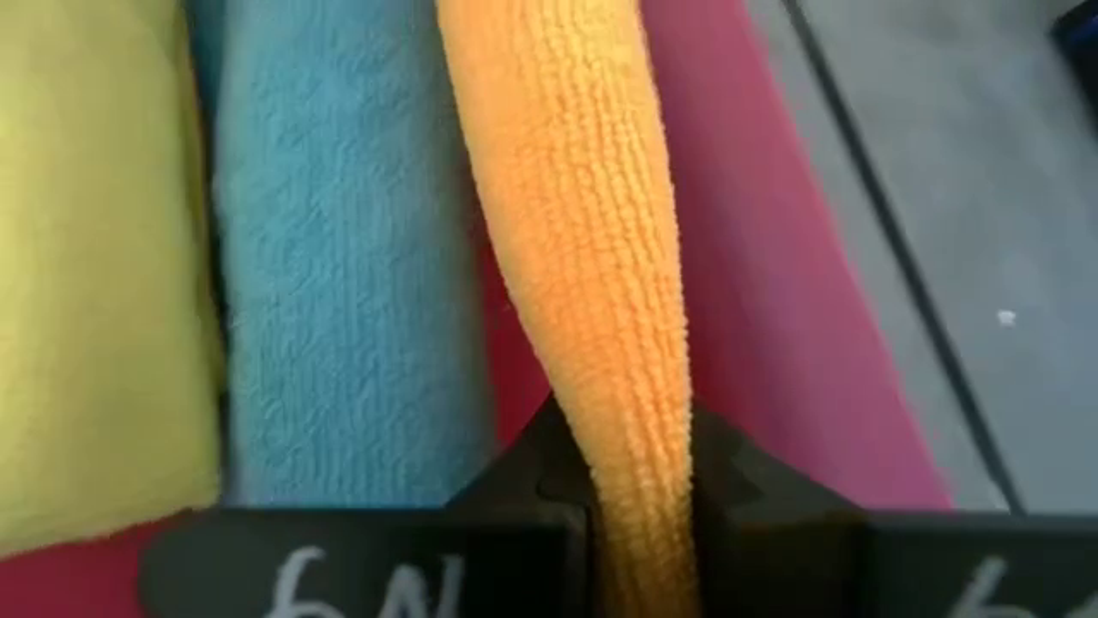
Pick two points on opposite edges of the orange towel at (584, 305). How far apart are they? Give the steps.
Actual size ≈ 2.3 cm
Opposite edges: (520, 319), (682, 284)
Size in pixels = √((682 − 520)² + (319 − 284)²) = 166 px
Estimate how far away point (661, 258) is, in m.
0.073
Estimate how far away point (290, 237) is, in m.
0.097
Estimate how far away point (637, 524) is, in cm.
6.7
